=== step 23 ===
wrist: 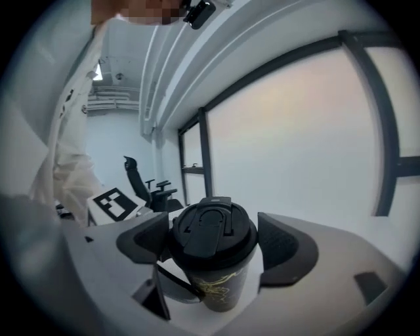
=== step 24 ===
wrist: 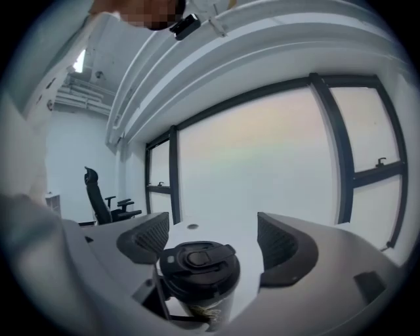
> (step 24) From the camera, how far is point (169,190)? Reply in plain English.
1.30 m, roughly.
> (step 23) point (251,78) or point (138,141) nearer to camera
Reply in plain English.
It's point (251,78).
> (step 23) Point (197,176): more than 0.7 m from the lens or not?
yep
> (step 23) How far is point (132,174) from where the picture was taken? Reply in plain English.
1.01 m from the camera.
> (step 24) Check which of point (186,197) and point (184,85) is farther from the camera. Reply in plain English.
Farther: point (186,197)
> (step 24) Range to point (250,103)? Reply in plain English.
Roughly 0.82 m.
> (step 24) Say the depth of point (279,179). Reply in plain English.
About 0.66 m from the camera.
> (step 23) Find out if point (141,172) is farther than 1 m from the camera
yep
